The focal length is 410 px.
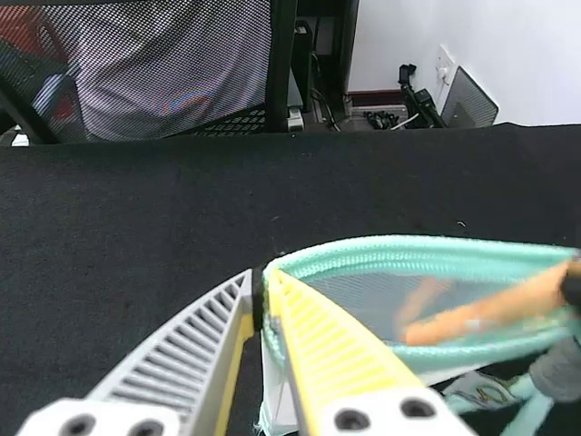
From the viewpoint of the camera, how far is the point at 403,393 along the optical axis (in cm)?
7.9

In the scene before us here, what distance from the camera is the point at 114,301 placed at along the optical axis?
352mm

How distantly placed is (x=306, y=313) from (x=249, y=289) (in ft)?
0.07

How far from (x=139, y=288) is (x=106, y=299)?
0.092ft

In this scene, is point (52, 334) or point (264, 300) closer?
point (264, 300)

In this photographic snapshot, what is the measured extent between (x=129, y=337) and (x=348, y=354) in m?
0.28

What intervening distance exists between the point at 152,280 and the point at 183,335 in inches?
10.94

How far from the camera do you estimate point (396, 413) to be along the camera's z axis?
73 mm

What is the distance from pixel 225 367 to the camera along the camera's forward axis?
9.9cm

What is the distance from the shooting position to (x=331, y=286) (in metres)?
0.16

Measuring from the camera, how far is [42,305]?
1.163ft

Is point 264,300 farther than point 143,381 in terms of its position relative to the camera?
Yes

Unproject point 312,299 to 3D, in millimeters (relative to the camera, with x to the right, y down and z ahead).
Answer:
(7, 23, 116)

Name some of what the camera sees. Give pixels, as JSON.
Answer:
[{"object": "wooden pencil", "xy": [485, 309]}]

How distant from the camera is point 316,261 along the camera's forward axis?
5.84 inches

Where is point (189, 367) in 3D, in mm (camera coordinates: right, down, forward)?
(-22, 33, 90)

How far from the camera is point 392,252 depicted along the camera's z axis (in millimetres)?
156
